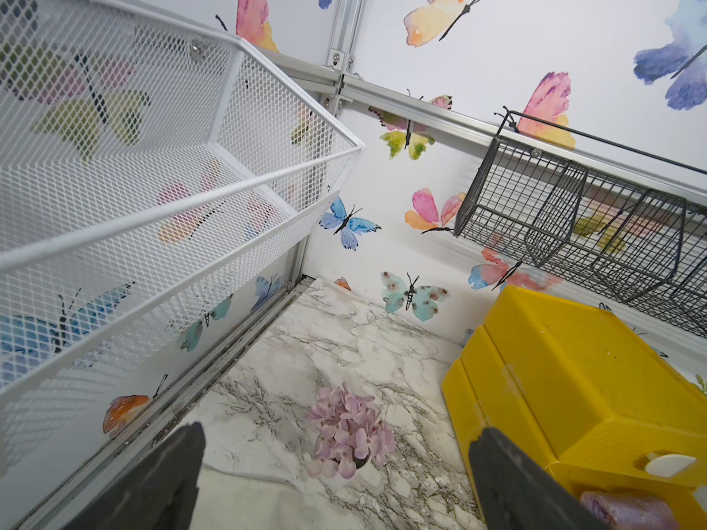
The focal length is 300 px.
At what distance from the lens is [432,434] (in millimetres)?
467

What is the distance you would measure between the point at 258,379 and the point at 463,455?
0.323m

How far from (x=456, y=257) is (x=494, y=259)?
0.067 m

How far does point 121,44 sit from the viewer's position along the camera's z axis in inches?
6.91

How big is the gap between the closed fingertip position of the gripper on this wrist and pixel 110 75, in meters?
0.242

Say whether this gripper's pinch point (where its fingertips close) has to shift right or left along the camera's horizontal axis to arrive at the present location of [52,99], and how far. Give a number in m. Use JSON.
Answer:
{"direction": "left", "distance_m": 0.175}

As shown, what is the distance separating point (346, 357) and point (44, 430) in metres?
0.458

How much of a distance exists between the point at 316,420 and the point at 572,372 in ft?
0.901

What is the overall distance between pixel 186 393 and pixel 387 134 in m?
0.512

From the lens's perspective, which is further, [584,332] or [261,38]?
[584,332]

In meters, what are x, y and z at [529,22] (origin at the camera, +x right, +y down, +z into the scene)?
(0.240, -0.314, 0.432)

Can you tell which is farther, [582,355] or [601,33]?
[601,33]

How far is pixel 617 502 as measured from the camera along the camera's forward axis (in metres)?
0.336

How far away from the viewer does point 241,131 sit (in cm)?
27.3

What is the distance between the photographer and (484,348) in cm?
44.9

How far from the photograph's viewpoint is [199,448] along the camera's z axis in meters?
0.094

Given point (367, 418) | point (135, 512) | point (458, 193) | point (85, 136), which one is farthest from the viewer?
point (458, 193)

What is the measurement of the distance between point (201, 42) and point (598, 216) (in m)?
0.571

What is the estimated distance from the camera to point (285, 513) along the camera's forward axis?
325 mm

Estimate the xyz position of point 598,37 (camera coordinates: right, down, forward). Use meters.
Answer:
(0.319, -0.280, 0.416)

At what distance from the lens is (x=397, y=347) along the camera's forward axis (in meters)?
0.604

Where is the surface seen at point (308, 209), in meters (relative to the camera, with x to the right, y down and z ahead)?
(-0.034, -0.038, 0.219)

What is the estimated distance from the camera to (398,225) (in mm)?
607

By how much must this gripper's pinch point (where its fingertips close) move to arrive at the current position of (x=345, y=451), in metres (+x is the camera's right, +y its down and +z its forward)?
(-0.004, 0.133, 0.218)

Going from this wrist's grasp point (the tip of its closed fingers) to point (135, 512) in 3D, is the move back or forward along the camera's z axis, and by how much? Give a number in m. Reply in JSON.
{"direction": "back", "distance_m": 0.031}

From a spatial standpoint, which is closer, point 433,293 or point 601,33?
point 601,33

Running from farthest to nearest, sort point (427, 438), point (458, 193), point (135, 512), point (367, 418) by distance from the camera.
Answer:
point (458, 193), point (427, 438), point (367, 418), point (135, 512)
